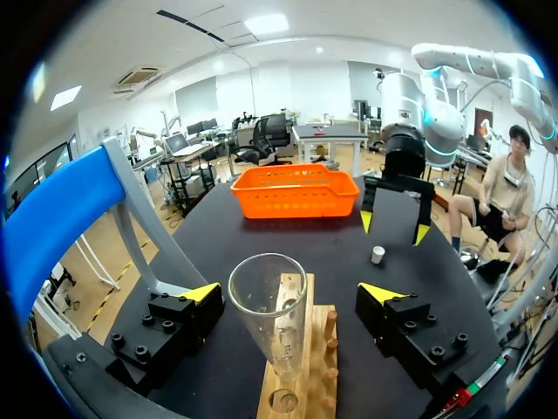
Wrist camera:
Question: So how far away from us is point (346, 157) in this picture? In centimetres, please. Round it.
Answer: It's roughly 352 cm from the lens.

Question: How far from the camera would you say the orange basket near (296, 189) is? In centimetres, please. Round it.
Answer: Estimated at 39 cm.

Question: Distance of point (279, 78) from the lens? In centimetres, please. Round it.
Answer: Maybe 386 cm.

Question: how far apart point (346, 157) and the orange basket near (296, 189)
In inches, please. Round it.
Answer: 140 in

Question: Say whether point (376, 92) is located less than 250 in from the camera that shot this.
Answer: Yep

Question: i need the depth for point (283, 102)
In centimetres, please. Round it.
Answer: Estimated at 424 cm.

